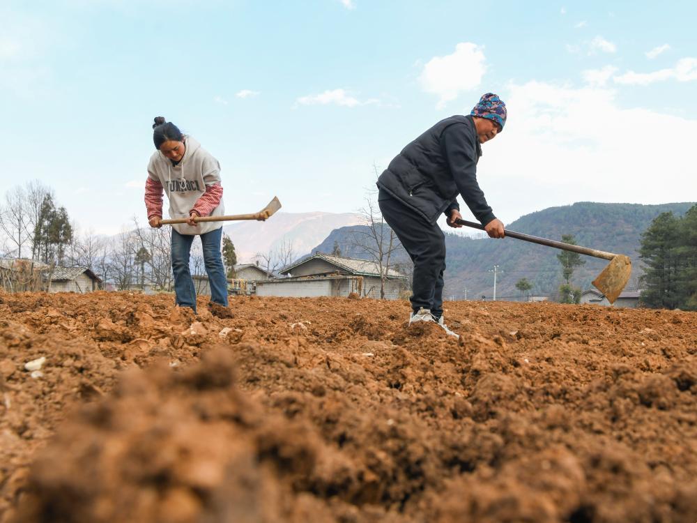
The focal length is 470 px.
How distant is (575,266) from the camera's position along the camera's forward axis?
2394 inches

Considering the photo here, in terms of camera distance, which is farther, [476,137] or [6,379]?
[476,137]

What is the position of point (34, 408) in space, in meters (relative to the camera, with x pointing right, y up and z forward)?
(-0.96, -0.45, 1.46)

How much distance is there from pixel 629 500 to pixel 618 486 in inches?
1.4

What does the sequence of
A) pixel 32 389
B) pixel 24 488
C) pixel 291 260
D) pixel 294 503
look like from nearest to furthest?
1. pixel 294 503
2. pixel 24 488
3. pixel 32 389
4. pixel 291 260

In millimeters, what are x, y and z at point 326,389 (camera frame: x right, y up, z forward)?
(-78, -454, 1685)

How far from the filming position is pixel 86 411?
29.1 inches

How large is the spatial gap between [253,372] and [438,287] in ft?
8.51

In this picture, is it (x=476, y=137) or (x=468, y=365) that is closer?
(x=468, y=365)

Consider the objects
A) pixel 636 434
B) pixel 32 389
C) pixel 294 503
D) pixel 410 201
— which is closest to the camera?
pixel 294 503

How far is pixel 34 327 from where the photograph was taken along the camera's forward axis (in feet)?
9.30

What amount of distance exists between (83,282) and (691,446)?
48.0 m

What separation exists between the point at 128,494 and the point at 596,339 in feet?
11.0

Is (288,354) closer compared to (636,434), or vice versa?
(636,434)

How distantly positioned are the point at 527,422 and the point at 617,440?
0.24 m

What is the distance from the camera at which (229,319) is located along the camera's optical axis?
12.6ft

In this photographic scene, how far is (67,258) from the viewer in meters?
49.0

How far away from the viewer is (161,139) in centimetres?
407

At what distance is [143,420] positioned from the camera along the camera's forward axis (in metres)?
0.70

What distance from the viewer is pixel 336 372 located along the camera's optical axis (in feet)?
6.77

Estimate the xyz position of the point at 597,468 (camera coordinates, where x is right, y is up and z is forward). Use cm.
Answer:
(52, -43, 98)

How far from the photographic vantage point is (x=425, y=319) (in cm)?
369

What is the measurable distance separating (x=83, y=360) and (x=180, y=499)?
1498 millimetres
